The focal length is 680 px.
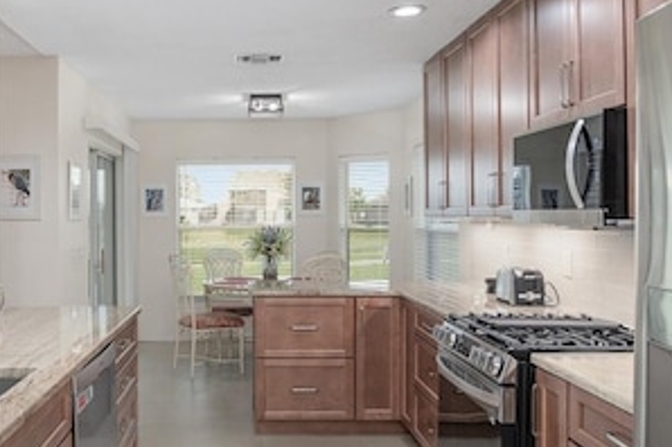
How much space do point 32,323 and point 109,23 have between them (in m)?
1.68

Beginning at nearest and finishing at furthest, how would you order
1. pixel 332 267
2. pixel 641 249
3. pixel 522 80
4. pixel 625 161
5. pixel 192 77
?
pixel 641 249 → pixel 625 161 → pixel 522 80 → pixel 192 77 → pixel 332 267

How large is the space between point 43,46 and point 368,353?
8.89ft

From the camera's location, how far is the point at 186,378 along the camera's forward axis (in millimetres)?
5640

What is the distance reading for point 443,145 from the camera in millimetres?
4500

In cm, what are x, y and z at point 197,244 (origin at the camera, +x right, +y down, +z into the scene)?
(-152, 23, 721)

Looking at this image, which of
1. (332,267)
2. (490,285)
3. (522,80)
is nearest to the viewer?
(522,80)

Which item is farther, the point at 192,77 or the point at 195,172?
the point at 195,172

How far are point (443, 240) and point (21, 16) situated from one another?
3.60 m

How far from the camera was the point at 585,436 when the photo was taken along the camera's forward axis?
6.93 ft

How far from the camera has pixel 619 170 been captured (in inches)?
95.7

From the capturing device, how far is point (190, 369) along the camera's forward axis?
5.97m

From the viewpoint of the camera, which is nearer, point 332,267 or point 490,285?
point 490,285

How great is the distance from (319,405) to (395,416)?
18.6 inches

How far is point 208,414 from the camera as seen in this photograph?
4.63 metres

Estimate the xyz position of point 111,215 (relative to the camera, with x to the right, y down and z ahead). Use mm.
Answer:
(-2235, -80, 6489)

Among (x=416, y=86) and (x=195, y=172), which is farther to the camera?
(x=195, y=172)

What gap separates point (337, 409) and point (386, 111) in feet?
11.5

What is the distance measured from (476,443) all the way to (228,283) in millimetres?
3983

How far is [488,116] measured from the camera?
12.2 ft

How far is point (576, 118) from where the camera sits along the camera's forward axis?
2723 mm

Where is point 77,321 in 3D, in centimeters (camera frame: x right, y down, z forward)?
(-112, 42, 280)

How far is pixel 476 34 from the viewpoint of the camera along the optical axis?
3.83m
